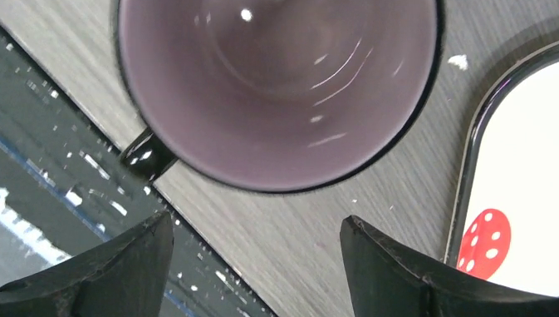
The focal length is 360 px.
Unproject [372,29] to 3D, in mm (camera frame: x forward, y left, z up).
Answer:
(176, -44, 61)

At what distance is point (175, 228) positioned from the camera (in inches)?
10.05

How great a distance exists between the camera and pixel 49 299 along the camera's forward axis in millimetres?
61

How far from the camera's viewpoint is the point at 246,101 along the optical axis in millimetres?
164

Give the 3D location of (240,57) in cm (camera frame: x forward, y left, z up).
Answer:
(18.0, 2.0, 5.0)

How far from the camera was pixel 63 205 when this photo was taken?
0.251m

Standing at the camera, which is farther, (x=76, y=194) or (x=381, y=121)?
(x=76, y=194)

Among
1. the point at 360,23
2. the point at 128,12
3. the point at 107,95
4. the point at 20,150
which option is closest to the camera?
the point at 128,12

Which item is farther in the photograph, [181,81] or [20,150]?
[20,150]

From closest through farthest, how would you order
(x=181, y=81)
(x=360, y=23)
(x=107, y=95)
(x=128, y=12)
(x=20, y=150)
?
(x=128, y=12), (x=181, y=81), (x=360, y=23), (x=107, y=95), (x=20, y=150)

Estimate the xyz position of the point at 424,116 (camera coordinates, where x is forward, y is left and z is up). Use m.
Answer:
(0.200, -0.078, 0.023)

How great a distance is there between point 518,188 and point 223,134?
180 millimetres

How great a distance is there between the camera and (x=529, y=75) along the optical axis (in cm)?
17.3

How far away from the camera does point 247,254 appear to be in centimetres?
26.1

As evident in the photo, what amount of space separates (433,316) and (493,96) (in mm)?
144

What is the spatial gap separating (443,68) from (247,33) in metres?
0.100

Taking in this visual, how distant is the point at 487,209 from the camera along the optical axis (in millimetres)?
220

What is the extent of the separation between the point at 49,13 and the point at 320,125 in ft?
0.535

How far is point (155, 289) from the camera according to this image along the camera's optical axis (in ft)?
0.399

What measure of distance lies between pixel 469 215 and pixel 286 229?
115mm

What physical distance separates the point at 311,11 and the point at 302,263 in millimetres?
169

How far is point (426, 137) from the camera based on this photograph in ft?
0.674

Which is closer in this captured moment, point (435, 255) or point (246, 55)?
point (246, 55)
